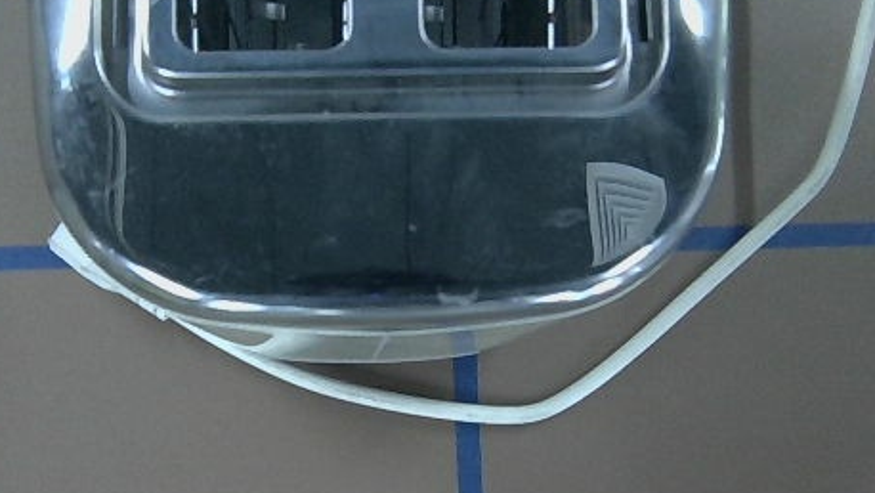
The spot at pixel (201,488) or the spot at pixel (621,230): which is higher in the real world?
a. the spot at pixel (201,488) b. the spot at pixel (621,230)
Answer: b. the spot at pixel (621,230)
